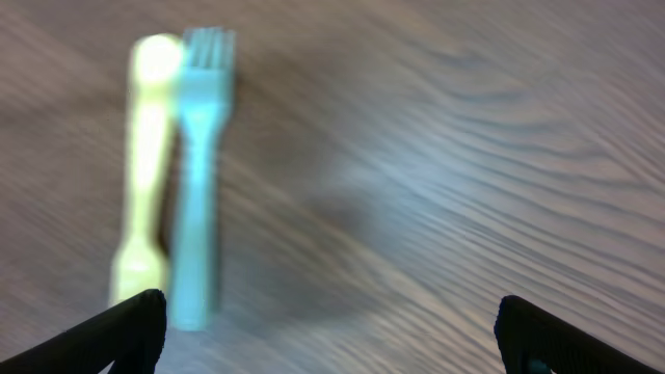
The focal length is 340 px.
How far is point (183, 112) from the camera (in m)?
0.16
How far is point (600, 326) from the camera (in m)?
0.20
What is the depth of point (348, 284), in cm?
19.1
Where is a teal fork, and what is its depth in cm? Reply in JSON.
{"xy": [206, 74], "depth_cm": 16.7}
